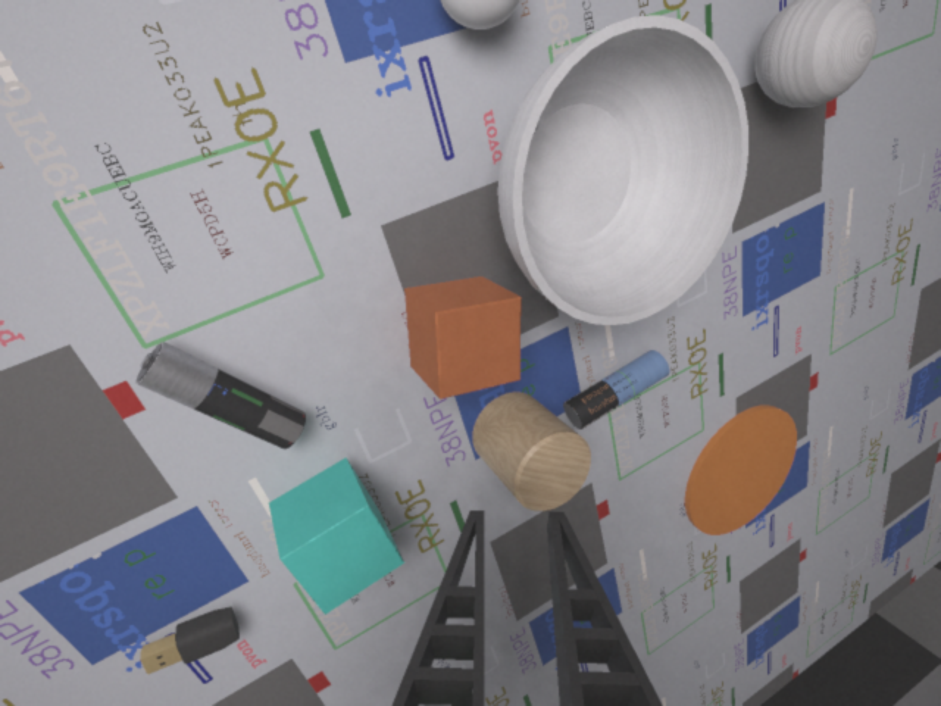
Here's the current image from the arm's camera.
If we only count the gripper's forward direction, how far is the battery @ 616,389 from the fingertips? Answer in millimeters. approximately 99 millimeters
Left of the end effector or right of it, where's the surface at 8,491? left
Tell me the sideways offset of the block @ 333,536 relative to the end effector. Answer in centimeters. left 5.7 centimeters
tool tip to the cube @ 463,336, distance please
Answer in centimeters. approximately 6.6 centimeters
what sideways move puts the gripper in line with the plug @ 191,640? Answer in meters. left 0.111 meters
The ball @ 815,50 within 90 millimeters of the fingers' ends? no
